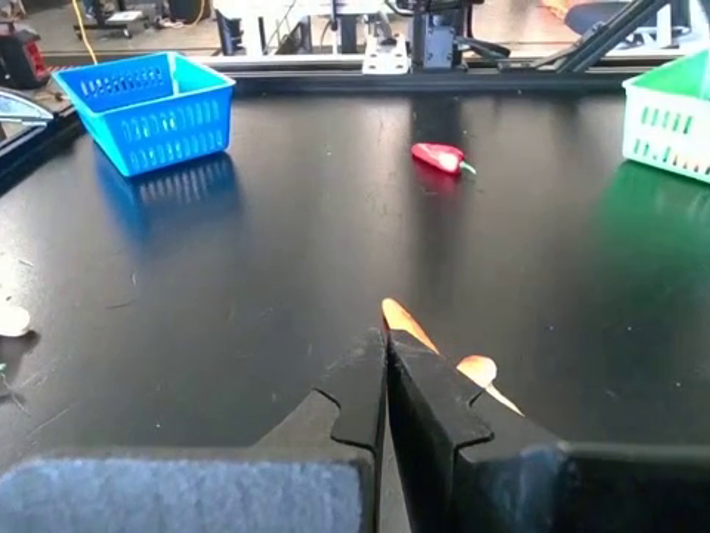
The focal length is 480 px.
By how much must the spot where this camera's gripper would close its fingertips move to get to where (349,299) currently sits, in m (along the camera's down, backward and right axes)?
(-0.003, -0.136, -0.011)

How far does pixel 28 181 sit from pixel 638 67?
599 millimetres

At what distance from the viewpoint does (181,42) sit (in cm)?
425.0

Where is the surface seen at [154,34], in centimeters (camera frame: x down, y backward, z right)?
(-225.8, -461.9, -195.6)

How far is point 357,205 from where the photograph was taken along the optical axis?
327mm

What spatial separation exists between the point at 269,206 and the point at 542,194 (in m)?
0.187

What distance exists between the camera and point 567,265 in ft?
0.868

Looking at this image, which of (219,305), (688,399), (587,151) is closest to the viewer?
(688,399)

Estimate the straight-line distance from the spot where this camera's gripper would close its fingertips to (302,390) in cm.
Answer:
9.8

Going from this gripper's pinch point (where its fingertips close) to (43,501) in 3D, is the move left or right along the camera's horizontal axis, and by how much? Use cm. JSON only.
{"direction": "left", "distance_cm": 3.0}

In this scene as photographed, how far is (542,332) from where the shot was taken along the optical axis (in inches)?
8.82

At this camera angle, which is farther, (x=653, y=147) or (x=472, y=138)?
(x=472, y=138)

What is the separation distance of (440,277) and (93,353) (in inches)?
6.88

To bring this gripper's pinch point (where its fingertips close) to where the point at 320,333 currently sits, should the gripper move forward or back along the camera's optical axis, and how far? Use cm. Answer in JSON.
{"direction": "forward", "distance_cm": 11.6}

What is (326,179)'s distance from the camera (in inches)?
14.07

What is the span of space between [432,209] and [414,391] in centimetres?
25.2

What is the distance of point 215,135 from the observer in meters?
0.393

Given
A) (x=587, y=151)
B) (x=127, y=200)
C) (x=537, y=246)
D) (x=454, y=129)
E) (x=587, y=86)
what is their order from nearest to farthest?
1. (x=537, y=246)
2. (x=127, y=200)
3. (x=587, y=151)
4. (x=454, y=129)
5. (x=587, y=86)

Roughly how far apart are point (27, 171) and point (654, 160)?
1.610 feet

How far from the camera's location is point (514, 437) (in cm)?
6.1

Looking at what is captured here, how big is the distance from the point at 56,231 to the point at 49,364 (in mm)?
130

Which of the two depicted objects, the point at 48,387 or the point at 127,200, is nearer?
the point at 48,387

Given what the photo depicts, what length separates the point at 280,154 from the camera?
0.398 metres

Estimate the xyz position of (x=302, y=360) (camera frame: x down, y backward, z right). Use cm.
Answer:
(4.2, -21.2, -2.3)

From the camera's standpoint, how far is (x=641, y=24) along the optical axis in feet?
1.598

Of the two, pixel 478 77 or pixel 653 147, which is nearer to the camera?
pixel 653 147

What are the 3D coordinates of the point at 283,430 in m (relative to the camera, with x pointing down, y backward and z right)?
(0.021, -0.062, -0.009)
